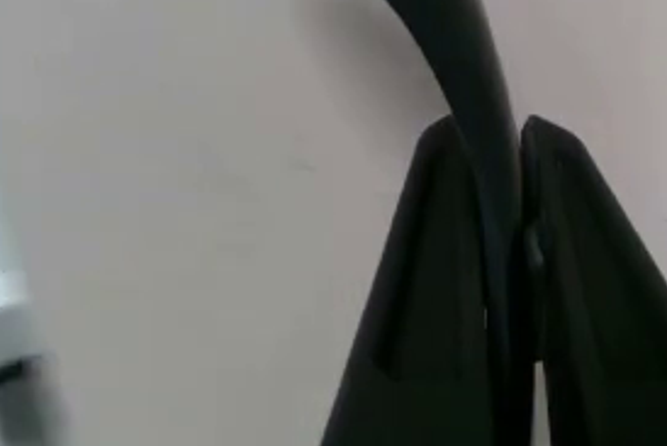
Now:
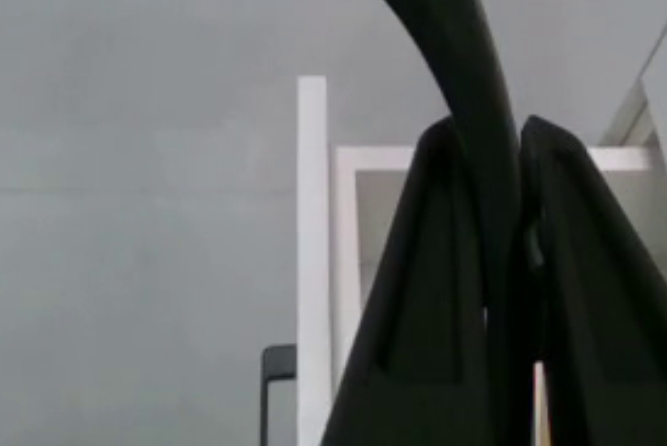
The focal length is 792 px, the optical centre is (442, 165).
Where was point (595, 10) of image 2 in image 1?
out of view
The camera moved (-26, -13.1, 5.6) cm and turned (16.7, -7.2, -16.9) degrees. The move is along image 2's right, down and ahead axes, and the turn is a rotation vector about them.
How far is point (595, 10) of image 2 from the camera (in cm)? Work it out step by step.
Match in image 1: out of view, so can't triangulate
Depth ≈ 63.8 cm
